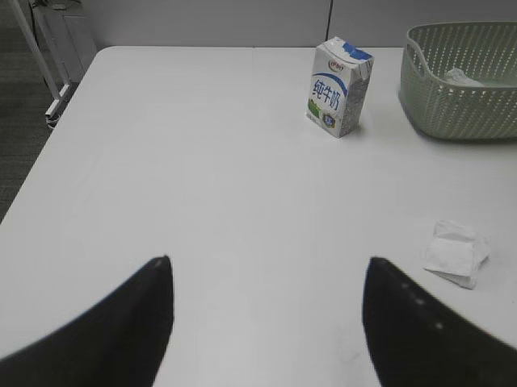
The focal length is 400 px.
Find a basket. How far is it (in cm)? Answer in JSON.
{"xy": [447, 110], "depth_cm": 46.8}
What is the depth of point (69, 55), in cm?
155.9
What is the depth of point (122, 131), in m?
0.53
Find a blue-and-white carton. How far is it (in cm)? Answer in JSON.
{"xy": [342, 68], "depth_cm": 46.1}
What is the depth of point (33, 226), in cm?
42.7
